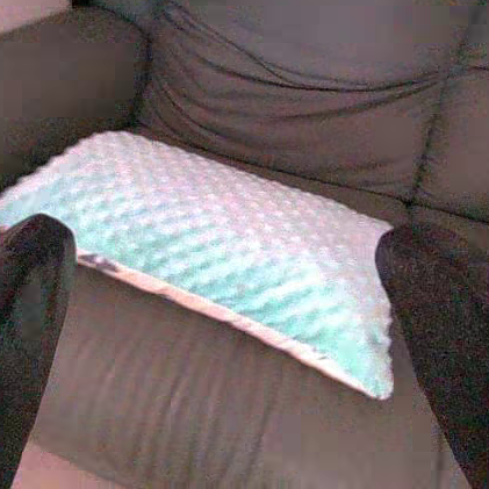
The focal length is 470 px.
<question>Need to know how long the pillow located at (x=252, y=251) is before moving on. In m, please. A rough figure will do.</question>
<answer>0.39 meters</answer>
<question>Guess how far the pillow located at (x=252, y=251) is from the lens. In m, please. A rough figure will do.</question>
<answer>0.45 meters</answer>
